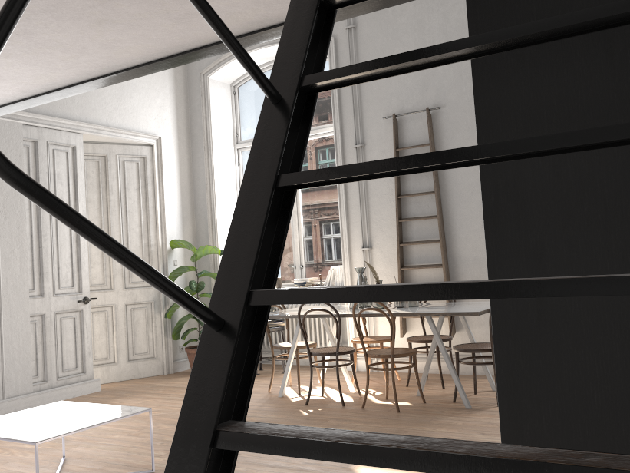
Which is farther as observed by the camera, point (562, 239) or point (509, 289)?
point (562, 239)

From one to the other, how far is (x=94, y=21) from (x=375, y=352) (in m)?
3.60

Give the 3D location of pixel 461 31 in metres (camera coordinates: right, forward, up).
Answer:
(1.52, 7.09, 2.13)

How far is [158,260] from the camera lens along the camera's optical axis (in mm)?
8260

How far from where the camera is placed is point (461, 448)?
92 centimetres

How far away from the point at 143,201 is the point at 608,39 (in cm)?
721

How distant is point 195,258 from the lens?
8281 mm

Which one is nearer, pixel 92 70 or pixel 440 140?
pixel 92 70

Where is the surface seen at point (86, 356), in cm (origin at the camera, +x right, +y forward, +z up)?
(-245, 723, -129)

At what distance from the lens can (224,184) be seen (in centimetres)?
891

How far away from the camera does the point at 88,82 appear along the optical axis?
419cm

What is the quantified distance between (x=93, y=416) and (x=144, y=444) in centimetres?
94

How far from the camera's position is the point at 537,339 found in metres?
1.65

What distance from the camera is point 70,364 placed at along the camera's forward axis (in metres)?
7.07

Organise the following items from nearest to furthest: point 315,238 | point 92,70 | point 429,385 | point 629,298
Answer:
point 629,298
point 92,70
point 429,385
point 315,238

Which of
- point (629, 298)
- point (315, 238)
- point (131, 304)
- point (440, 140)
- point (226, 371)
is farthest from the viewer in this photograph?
point (315, 238)

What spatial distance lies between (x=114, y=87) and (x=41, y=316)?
2.79 m

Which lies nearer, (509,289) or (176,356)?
(509,289)

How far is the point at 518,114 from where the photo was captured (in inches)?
65.8

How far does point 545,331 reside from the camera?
1641 millimetres

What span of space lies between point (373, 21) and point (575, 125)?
636cm

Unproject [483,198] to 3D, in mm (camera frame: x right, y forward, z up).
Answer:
(420, 1715, 95)

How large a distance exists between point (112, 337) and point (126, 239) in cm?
117
